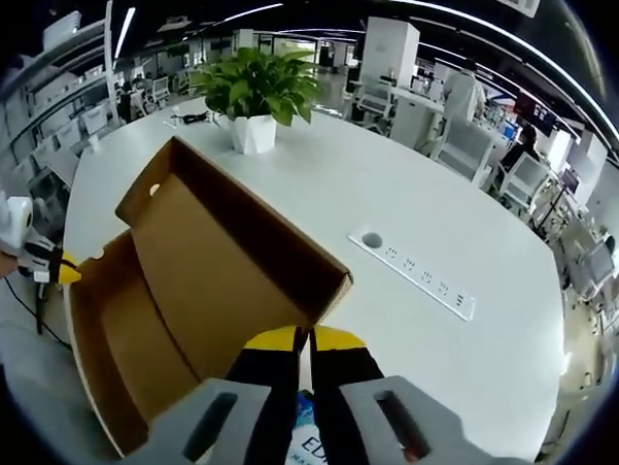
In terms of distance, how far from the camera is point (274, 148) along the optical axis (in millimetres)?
645

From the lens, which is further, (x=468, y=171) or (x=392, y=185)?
(x=468, y=171)

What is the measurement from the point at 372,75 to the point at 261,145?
16.834ft

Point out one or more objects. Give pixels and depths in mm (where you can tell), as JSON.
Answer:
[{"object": "blue pack", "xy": [309, 446]}, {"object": "half-raised lid", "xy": [227, 245], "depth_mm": 191}]

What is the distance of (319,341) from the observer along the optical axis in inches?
3.64

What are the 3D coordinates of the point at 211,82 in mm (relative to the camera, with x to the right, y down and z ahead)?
(-257, -396, 432)

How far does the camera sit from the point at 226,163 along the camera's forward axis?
56.6 centimetres

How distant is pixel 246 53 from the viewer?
376 mm

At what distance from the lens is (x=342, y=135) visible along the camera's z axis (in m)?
0.778

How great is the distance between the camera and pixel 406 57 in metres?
3.388

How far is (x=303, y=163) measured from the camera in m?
0.592

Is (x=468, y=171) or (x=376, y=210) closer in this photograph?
(x=376, y=210)

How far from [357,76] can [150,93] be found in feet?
16.915

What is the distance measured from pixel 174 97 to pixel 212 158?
568.2cm

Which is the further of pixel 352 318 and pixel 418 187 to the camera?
pixel 418 187

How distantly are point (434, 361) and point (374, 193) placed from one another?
402 mm

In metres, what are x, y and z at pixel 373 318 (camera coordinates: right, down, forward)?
(0.097, 0.129, 0.300)

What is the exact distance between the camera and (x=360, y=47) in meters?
3.821
